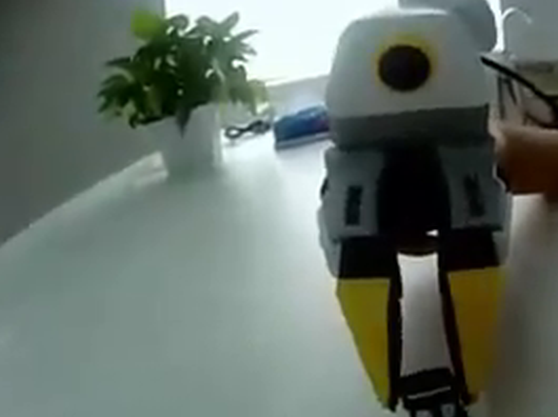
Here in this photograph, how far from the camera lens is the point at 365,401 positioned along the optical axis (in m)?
0.188

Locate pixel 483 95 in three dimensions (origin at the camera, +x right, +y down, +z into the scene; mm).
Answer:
(90, -54, 186)

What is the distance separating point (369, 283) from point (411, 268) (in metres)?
0.142

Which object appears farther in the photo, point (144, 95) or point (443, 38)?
point (144, 95)

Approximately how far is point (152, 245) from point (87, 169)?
8.803ft

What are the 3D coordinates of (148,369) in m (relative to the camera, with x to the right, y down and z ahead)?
(-0.092, 0.098, 0.273)

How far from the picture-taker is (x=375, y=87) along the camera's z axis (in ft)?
0.637

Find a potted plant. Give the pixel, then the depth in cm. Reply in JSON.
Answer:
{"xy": [186, 87], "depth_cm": 90.1}

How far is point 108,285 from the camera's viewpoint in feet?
1.480

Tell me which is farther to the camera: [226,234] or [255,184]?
[255,184]

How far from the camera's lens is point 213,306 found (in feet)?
1.080

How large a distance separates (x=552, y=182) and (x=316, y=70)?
2199 millimetres

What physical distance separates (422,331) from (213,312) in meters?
0.159

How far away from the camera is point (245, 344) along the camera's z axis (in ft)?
0.877

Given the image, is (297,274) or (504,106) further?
(504,106)

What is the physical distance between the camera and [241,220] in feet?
1.732

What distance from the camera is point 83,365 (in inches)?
11.97

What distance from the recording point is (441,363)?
0.195 metres
